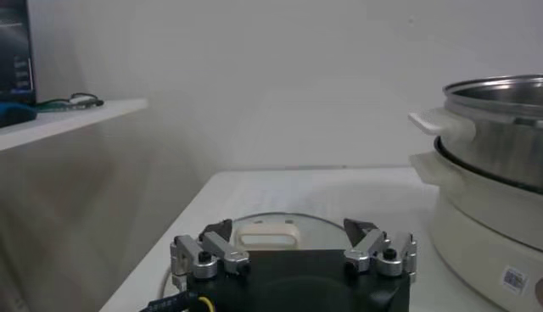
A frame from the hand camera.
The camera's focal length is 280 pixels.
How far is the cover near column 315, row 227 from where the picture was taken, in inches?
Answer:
The camera is 18.2 in from the cover near column 315, row 227.
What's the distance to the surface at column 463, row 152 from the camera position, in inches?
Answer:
Depth: 11.6 in.
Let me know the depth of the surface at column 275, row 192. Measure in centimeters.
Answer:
It's roughly 60.4 cm from the lens.
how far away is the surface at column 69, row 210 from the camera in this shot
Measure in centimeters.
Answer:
Its depth is about 87.0 cm.
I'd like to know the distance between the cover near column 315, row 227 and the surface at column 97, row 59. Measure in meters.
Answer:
It's about 0.672 m.
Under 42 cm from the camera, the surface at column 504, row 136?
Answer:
Yes
